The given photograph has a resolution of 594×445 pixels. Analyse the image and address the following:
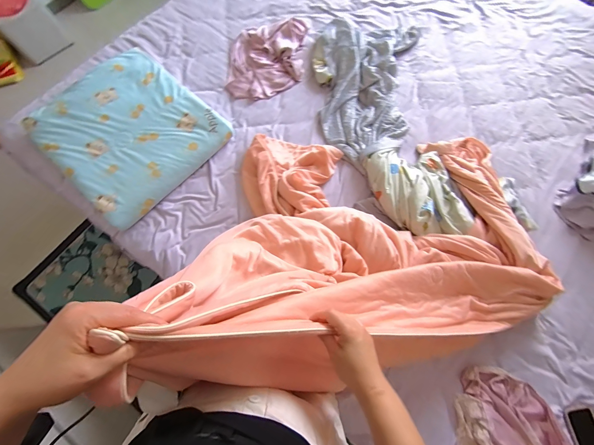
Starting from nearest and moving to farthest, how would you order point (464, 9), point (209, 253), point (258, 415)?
1. point (258, 415)
2. point (209, 253)
3. point (464, 9)

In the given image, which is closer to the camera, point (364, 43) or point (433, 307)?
point (433, 307)

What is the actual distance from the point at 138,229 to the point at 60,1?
205.8 centimetres

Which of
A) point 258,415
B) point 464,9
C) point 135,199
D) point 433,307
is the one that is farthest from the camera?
point 464,9

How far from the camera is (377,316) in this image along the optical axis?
0.587 m

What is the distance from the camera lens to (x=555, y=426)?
2.329 feet

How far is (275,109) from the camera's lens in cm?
99.3

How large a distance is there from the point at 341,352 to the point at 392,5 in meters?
1.408

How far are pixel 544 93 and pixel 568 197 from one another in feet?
1.471

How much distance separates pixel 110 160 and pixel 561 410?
1464 millimetres

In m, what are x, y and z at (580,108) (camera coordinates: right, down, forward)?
(1.066, -0.427, 1.026)

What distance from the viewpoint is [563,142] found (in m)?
0.993

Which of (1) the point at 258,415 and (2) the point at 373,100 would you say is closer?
(1) the point at 258,415

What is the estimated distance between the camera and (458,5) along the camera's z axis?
1177 mm

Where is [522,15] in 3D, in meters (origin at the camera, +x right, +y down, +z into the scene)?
(0.959, -0.882, 1.161)

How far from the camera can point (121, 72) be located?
0.926 metres

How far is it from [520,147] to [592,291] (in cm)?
51.4

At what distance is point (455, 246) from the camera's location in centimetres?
79.2

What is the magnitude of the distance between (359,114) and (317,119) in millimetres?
148

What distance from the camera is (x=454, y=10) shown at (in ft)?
3.833

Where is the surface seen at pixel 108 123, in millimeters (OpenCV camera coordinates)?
(-588, -307, 850)

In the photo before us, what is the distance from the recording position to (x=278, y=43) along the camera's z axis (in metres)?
1.050

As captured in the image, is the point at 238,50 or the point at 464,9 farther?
the point at 464,9
